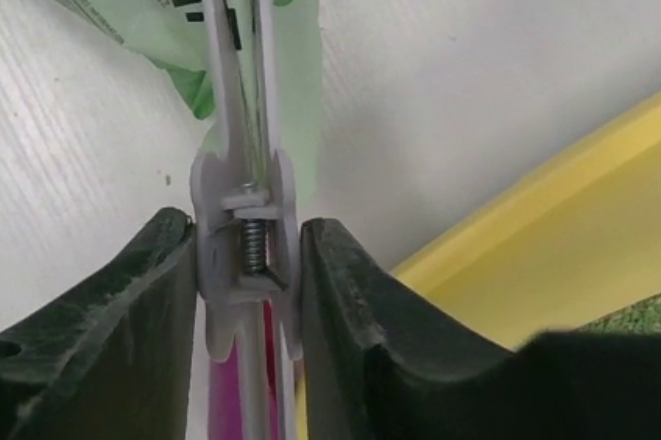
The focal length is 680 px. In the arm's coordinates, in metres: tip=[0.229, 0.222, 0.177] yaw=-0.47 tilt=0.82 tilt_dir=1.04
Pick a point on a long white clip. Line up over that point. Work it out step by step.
Long white clip: at (240, 183)
Spot straight below the gripper: (250, 227)
Error right in the image: about -0.002 m
Error up in the image: about 0.010 m
Image right, in the arm's axes = (cos(yaw), sin(yaw)) = (cos(-0.47), sin(-0.47)) = (0.892, -0.453)
Image up, in the arm's axes = (-sin(yaw), cos(yaw)) = (0.453, 0.892)
Move = error right * image right + error up * image up = -0.002 * (0.892, -0.453) + 0.010 * (0.453, 0.892) = (0.003, 0.010) m
New position = tip + move = (0.229, 0.222) + (0.003, 0.010) = (0.232, 0.232) m
Length of the move = sqrt(0.003^2 + 0.010^2) = 0.010 m
Lined up to begin with (within 0.02 m)? 0.010 < 0.02, so yes
